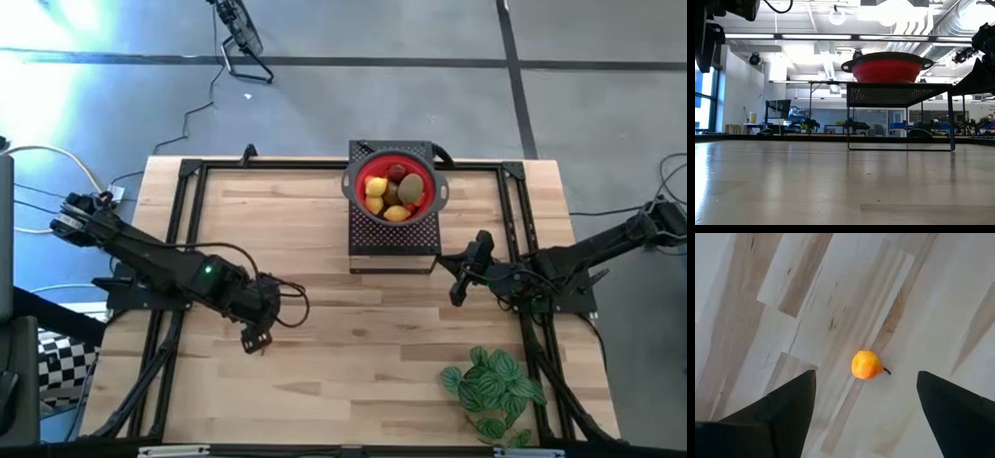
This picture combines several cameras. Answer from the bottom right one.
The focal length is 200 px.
I want to know how far the small orange fruit at 865,365 is from the camera. (in centimetres) 20.6 centimeters
What's the camera depth reading for the surface at 715,343? (in centimetres) 21.2 centimeters
how far away is the surface at 895,324 from the camera in this shot
(in centimetres) 22.7 centimeters
